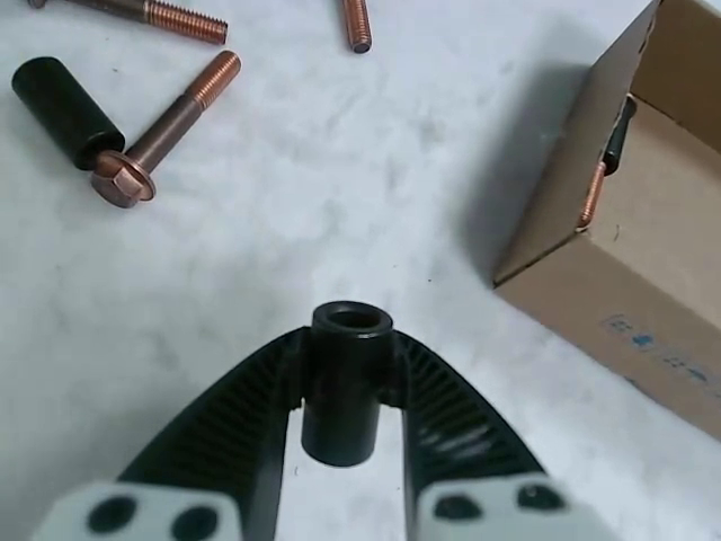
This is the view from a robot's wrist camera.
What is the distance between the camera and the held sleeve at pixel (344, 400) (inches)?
5 inches
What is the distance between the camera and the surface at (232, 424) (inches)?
4 inches
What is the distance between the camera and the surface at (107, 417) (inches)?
6 inches
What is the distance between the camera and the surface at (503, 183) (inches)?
8 inches
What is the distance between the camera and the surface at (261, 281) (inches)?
7 inches
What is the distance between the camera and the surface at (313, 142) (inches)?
8 inches
